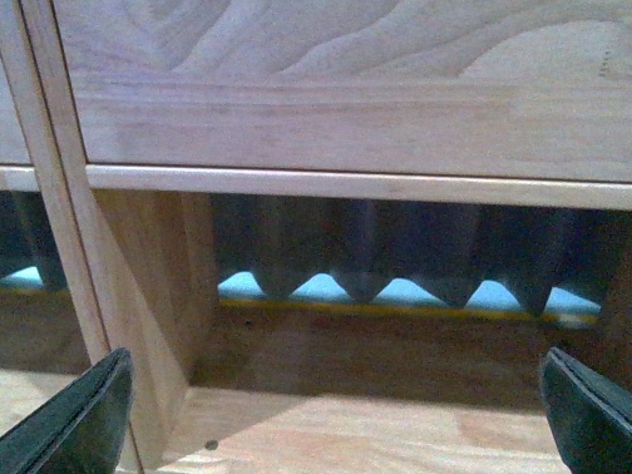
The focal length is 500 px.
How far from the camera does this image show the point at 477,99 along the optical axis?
31.4cm

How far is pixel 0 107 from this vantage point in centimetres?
33.3

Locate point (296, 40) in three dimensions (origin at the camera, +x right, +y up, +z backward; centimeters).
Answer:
(-1.2, 11.5, -29.7)

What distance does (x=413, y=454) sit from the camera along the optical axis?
0.568 m

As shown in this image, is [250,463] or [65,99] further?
[250,463]

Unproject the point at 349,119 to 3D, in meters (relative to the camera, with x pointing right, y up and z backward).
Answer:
(0.021, 0.074, -0.321)

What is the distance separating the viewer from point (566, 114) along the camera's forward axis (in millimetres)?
316

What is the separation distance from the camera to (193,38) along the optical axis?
301 mm

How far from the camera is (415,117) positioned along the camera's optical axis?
0.321 metres

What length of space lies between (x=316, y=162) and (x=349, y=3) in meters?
0.098

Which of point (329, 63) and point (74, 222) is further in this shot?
point (74, 222)

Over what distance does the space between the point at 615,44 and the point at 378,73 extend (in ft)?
0.440

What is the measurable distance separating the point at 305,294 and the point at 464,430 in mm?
339

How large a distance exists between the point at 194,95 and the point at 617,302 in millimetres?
600

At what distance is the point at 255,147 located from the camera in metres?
0.335

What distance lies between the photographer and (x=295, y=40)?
297 millimetres

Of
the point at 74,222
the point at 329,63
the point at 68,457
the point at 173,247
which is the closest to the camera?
the point at 68,457

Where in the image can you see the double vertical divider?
(55, 200)
